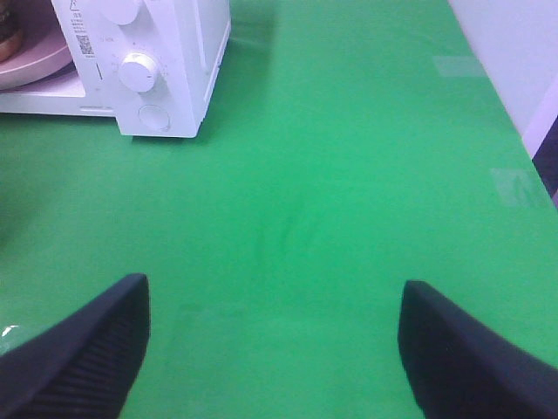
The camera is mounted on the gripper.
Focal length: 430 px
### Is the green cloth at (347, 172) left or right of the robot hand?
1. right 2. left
1. right

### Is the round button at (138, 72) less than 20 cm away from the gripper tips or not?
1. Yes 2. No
2. No

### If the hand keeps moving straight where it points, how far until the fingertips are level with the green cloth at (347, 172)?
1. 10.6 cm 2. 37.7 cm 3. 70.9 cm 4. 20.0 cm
2. 37.7 cm

